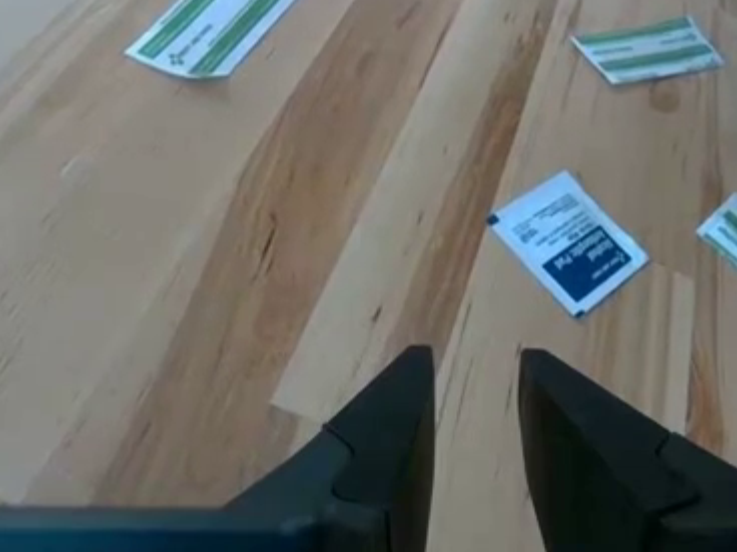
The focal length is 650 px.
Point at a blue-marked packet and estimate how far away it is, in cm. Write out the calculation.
Position in the image: (565, 237)
Endpoints: (525, 194), (613, 290)
Size in the image = √((613 - 525)² + (290 - 194)²) = 130 px
Actual size ≈ 5.0 cm
Depth = focal length × actual size / size in the image = 650 × 5.0 / 130 = 25.0 cm
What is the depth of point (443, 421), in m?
0.199
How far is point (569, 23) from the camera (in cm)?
32.8
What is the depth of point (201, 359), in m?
0.187
